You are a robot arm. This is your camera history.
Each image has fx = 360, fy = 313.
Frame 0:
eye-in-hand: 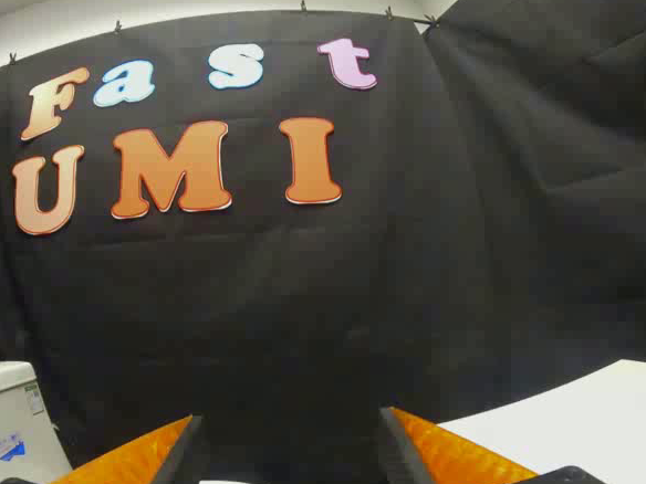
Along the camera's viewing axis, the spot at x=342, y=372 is 1074 mm out.
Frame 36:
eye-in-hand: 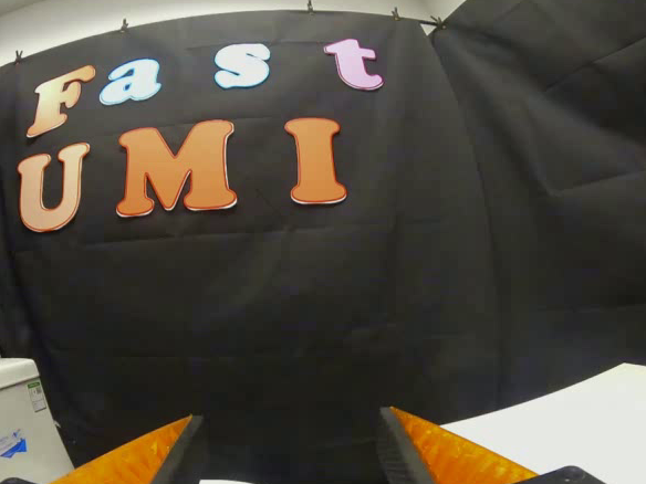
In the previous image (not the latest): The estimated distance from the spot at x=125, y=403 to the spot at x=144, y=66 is 1483 mm.
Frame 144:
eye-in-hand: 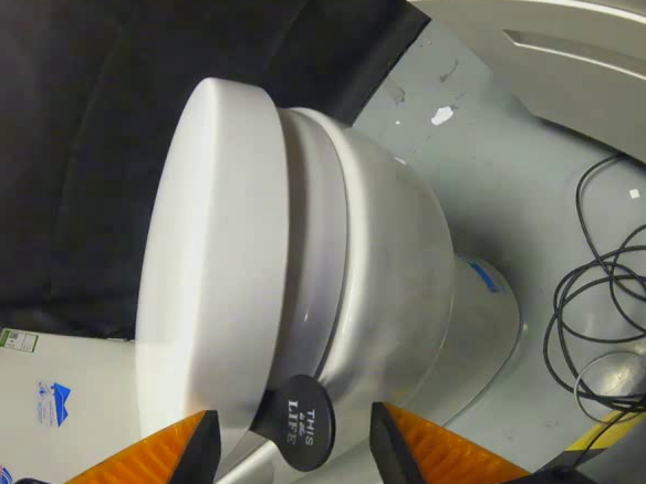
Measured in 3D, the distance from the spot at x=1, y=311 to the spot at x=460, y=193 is 1516 mm.
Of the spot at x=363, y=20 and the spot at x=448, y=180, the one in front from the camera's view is the spot at x=448, y=180.
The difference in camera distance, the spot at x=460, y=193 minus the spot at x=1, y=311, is -220 mm.
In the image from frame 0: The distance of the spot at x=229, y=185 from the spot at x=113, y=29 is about 1169 mm.
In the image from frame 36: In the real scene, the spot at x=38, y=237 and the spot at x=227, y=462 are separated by 1184 mm, point to point.
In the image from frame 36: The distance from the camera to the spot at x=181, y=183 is 1073 mm.
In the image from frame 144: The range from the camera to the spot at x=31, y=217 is 810 mm.
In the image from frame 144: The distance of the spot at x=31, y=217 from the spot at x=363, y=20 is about 1250 mm.
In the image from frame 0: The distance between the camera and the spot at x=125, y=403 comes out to 996 mm.
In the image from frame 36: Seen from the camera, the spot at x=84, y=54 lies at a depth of 1100 mm.
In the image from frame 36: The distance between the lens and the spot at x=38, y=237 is 997 mm.
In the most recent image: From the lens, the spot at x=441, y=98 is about 773 mm away.
